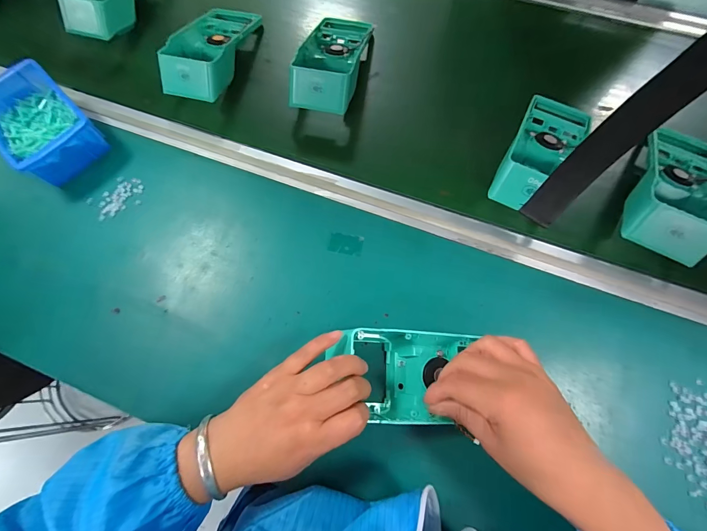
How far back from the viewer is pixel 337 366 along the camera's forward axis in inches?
10.13

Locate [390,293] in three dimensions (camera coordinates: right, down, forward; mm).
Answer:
(41, 31, 364)

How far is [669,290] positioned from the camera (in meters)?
0.368

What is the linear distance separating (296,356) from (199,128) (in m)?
0.363

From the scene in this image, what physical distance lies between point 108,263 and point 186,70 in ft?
0.873

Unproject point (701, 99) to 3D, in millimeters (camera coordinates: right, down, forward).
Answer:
(590, -281, 567)

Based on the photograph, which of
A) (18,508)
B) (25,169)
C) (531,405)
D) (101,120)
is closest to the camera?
(531,405)

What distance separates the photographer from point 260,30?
512 millimetres

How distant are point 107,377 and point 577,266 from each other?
53.3cm

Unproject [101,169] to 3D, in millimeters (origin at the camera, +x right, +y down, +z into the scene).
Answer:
(-329, -126, 421)

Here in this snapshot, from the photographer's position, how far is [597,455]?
0.220 meters

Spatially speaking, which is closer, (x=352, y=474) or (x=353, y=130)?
(x=352, y=474)

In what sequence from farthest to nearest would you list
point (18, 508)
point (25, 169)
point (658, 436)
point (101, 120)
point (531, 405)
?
point (101, 120) > point (25, 169) > point (658, 436) > point (18, 508) > point (531, 405)

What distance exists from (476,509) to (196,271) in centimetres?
36.3

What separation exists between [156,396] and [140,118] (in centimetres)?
37.4

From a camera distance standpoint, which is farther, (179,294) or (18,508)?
(179,294)

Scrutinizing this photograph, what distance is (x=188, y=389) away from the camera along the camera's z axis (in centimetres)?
34.5

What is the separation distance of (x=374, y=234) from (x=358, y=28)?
0.334m

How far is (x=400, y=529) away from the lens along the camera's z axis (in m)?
0.213

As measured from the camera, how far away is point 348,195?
1.336ft

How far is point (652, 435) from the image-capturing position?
1.046 feet

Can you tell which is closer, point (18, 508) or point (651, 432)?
point (18, 508)

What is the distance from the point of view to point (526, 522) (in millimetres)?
269
